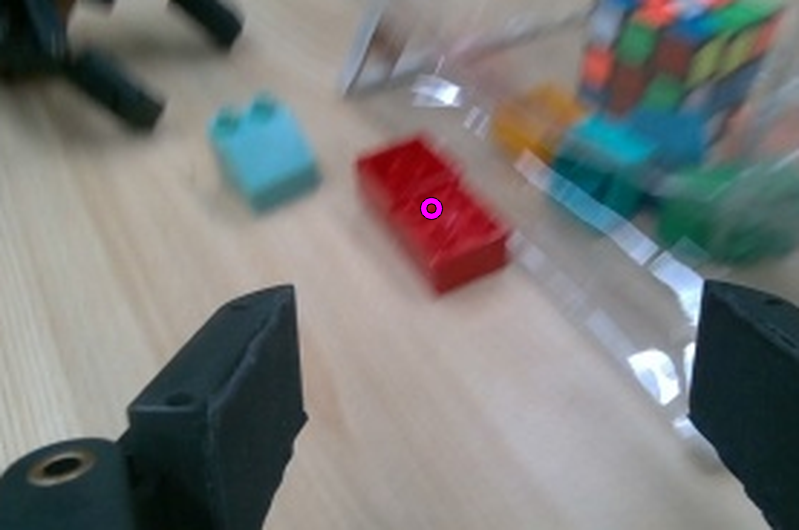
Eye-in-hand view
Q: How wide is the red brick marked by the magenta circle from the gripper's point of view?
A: 3.2cm
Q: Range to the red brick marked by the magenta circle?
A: 22.7cm
